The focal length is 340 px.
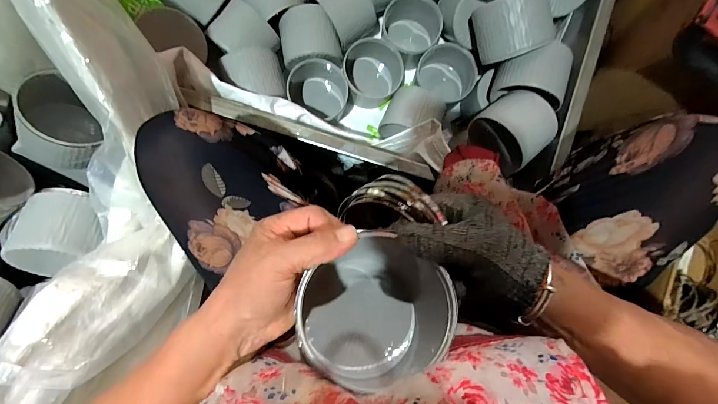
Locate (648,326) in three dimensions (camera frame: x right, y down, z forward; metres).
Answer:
(0.207, 0.089, 0.241)

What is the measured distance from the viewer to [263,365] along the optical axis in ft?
0.771

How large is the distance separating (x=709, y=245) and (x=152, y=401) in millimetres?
1131

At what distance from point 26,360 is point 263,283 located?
0.249 m

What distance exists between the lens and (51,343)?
30.1 centimetres

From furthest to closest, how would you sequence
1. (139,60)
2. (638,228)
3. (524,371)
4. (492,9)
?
(492,9) → (139,60) → (638,228) → (524,371)

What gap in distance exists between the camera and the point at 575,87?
524 millimetres

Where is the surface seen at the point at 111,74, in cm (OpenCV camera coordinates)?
(-25.4, -13.1, 34.6)

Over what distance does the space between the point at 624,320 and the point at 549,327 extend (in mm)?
49

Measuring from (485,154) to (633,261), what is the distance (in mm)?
196

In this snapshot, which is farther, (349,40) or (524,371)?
(349,40)

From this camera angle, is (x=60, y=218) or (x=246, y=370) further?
(x=60, y=218)

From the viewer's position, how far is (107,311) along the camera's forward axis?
0.342m

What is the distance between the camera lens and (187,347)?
22.9cm

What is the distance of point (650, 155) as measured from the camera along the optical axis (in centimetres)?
32.2

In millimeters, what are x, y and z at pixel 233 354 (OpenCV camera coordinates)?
(-87, 106, 235)

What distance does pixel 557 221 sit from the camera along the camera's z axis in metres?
0.347

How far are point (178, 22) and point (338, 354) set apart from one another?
527 millimetres

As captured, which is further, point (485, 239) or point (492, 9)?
point (492, 9)

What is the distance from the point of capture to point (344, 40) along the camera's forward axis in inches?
23.90

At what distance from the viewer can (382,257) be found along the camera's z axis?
0.319m

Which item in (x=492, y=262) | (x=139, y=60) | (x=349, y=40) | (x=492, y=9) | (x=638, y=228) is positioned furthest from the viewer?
(x=349, y=40)

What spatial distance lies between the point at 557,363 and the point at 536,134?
1.282ft
